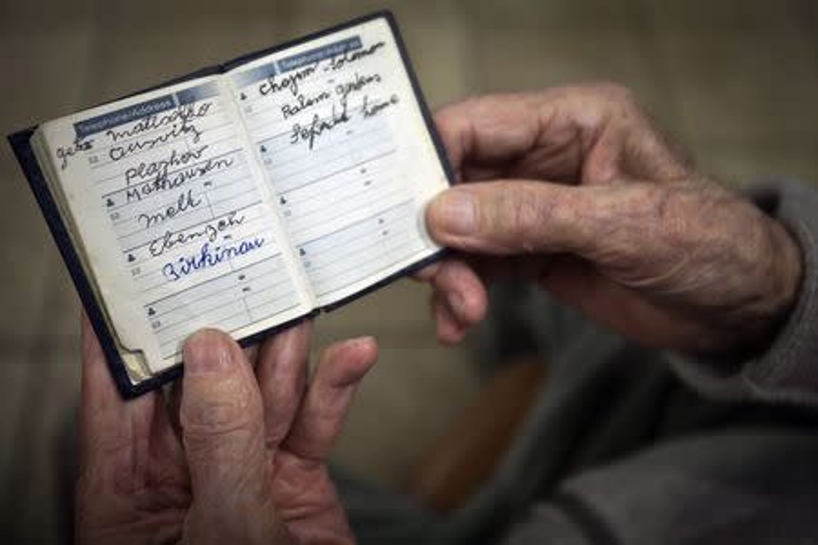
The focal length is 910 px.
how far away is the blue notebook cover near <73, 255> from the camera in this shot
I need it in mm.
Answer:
257
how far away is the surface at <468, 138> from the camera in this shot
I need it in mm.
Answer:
326
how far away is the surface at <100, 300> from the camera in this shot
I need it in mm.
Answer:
260
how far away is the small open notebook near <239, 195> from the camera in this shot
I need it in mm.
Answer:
269
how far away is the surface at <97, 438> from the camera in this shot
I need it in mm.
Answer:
272
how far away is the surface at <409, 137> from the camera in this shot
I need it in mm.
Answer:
291
